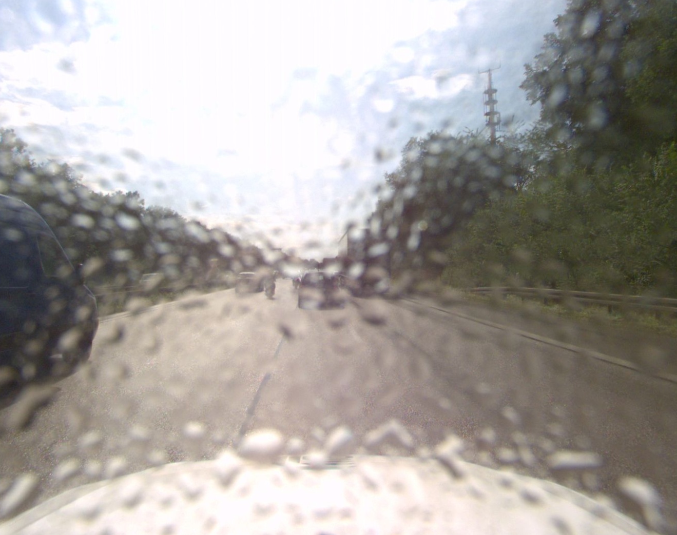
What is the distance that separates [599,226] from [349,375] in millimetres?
16751

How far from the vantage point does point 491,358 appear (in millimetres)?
8573

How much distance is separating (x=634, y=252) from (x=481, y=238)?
647 inches

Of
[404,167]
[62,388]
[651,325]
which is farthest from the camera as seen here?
[404,167]

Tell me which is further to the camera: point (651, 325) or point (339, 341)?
point (651, 325)

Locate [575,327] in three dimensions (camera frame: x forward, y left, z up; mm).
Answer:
(13104, -5963, -1489)

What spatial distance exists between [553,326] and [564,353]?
4.81 metres

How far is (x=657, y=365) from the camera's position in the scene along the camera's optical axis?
7.82 metres

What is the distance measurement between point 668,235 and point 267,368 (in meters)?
14.5

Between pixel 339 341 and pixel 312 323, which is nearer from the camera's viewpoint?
pixel 339 341

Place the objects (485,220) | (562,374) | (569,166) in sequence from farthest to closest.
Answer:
(485,220), (569,166), (562,374)

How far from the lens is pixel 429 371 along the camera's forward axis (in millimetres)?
7531

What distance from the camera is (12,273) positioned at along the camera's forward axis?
6170 mm

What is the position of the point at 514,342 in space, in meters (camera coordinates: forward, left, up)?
(10.25, -3.48, -1.50)

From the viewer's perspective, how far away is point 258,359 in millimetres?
8476

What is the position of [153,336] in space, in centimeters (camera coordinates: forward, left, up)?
(1154, 441, -161)

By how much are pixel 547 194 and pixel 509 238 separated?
304 cm

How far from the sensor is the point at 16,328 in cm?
618

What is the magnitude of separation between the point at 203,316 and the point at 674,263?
15.2 meters

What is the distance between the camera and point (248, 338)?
11.2 meters

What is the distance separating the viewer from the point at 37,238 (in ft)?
22.8

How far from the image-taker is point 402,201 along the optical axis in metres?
62.7
